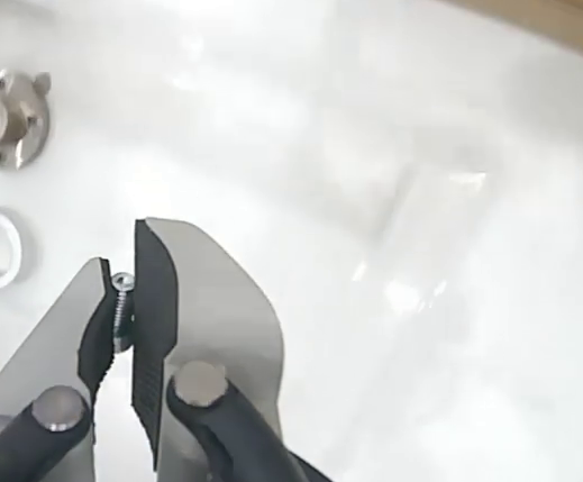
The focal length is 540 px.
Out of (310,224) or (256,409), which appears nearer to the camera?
(256,409)

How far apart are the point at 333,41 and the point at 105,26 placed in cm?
12.0

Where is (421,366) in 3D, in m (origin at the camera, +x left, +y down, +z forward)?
(-0.062, 0.065, 0.294)

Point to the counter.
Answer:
(568, 373)

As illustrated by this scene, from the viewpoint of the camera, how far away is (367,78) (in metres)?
0.269

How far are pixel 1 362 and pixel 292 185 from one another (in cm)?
22.2

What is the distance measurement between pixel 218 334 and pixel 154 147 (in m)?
0.212

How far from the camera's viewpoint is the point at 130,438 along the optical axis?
32.2 centimetres

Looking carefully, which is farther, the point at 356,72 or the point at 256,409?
the point at 356,72

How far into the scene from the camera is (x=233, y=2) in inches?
10.53

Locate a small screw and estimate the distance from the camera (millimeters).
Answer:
[123,308], 113 millimeters

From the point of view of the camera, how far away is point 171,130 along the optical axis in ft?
0.929

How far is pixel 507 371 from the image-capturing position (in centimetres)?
29.0

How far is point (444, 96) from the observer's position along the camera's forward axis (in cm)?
26.8

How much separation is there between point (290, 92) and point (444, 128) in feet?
0.238

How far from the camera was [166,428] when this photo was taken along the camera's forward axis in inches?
3.30

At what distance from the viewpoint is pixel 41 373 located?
86 millimetres

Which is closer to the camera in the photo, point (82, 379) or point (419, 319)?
point (82, 379)

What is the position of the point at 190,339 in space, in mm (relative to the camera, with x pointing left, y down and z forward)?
(18, 18, 93)
